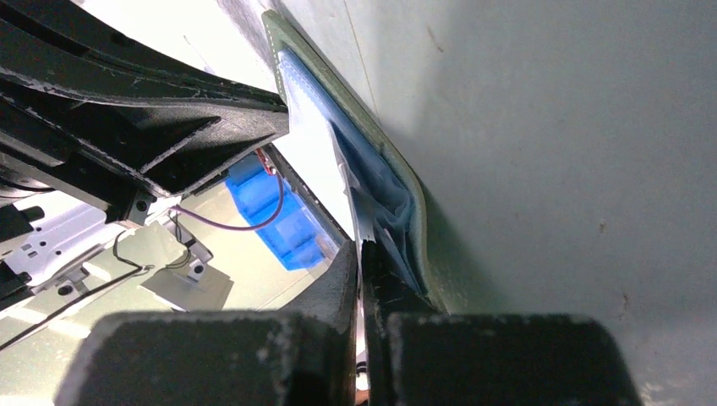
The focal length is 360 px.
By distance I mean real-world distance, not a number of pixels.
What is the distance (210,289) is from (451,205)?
106.7 cm

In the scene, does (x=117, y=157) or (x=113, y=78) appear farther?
(x=117, y=157)

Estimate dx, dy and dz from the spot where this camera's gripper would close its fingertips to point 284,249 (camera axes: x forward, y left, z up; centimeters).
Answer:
(69.2, 17.7, -8.7)

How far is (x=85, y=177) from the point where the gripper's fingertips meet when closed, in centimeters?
13.4

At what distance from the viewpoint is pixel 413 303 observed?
3.32 inches

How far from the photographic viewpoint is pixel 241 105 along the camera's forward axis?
159 mm

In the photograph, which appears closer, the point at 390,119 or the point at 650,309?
the point at 650,309

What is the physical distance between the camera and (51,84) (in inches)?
5.16

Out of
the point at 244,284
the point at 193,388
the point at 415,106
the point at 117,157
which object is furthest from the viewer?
the point at 244,284

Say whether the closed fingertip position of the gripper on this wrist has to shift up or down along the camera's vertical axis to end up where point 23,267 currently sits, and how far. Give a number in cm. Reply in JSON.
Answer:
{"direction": "down", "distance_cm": 5.4}

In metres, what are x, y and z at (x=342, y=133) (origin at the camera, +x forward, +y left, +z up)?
(0.115, 0.006, 0.023)

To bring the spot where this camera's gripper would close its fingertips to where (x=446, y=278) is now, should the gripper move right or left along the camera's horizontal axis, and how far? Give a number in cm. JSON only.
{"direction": "right", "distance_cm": 3.2}

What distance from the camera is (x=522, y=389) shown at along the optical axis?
30 mm

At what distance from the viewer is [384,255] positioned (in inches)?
4.55

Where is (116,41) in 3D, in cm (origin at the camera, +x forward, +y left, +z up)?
(15.2, 10.4, 6.9)

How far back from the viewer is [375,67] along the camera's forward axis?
0.08 meters

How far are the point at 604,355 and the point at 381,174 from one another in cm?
7.8

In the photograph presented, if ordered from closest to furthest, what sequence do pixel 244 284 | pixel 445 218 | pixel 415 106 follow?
pixel 415 106 → pixel 445 218 → pixel 244 284

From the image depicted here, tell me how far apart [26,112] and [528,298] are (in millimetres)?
185

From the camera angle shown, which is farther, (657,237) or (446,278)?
(446,278)

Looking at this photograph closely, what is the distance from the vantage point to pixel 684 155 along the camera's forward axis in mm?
34

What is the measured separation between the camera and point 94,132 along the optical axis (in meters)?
0.15

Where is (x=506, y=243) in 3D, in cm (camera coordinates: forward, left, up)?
(7.6, -3.0, -0.8)

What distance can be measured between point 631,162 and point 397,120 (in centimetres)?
5.3

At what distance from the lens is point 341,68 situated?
97 mm

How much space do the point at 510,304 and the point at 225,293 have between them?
1095 millimetres

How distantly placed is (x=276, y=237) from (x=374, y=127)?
0.75m
